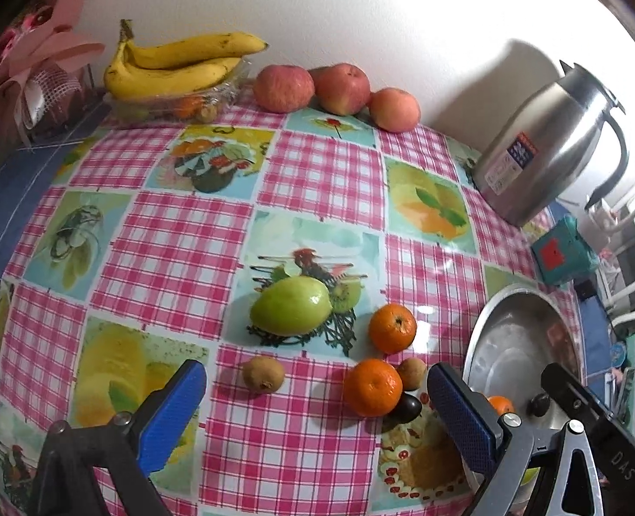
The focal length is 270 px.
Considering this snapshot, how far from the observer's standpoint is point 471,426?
65 mm

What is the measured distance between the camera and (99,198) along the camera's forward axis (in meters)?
0.209

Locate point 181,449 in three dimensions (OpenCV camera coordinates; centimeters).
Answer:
(-9.5, 12.9, 13.1)

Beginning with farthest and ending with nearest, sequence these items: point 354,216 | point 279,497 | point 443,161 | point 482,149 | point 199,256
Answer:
point 482,149 > point 443,161 > point 354,216 > point 199,256 > point 279,497

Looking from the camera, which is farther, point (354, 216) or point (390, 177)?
point (390, 177)

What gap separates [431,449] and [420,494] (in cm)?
4.2

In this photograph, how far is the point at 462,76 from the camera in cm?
30.1

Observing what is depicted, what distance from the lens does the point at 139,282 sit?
182 millimetres

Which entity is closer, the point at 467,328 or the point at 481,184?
the point at 467,328

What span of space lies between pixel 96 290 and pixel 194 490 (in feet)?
0.582

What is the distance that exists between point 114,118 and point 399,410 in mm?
502

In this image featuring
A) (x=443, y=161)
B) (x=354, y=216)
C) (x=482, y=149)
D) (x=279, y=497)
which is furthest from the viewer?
(x=482, y=149)

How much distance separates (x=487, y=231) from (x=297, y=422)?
306mm

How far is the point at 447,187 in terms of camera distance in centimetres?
31.2

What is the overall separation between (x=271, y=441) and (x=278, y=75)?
37.6 cm

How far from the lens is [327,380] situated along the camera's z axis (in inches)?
7.02

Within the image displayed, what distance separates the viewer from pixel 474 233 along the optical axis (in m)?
0.283

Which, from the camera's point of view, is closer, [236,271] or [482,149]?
[236,271]

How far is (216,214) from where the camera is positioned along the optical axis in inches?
8.87

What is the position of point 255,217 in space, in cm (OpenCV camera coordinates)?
(-5.5, -3.7, 23.1)

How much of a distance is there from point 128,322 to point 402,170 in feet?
1.069

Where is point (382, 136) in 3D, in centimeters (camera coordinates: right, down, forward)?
(9.0, -17.1, 33.9)

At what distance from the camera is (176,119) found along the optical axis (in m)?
0.278
